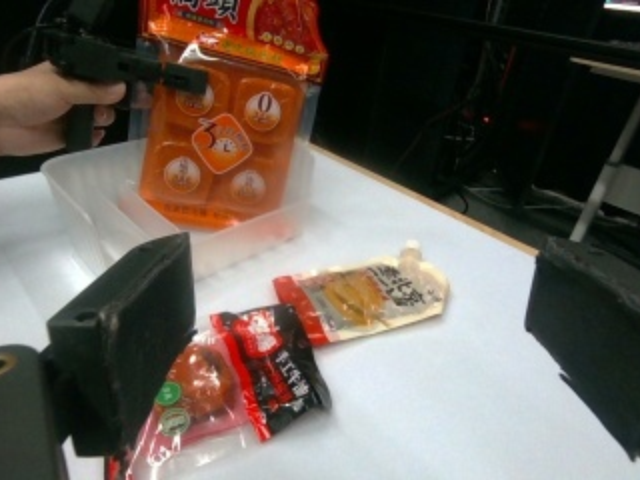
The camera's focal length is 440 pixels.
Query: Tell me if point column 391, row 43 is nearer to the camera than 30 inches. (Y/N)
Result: N
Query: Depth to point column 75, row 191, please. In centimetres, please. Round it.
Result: 42 centimetres
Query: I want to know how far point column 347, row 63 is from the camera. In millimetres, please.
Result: 1523 millimetres
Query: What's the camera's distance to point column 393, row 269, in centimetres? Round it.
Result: 44 centimetres
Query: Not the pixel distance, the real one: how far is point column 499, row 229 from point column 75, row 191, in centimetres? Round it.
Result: 170 centimetres
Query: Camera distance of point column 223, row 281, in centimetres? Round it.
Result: 42 centimetres
